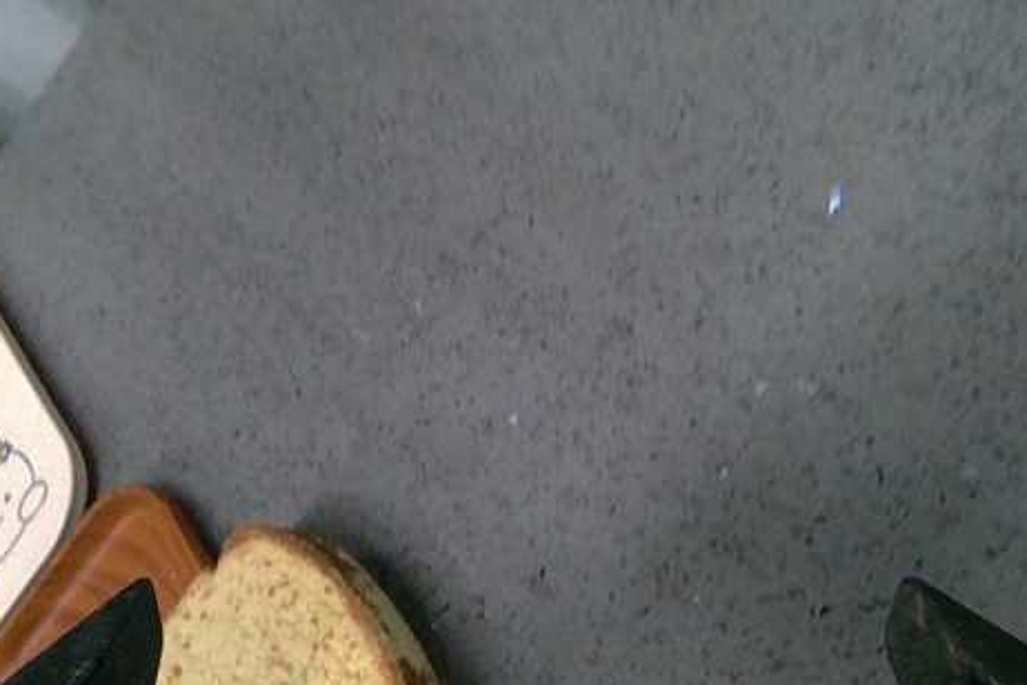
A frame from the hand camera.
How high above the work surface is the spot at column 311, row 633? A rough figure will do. 41 millimetres
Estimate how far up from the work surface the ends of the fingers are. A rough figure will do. 149 millimetres
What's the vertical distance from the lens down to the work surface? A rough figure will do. 240 millimetres
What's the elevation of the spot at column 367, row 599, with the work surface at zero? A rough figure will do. 38 millimetres
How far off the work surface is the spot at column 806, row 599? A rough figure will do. 0 millimetres
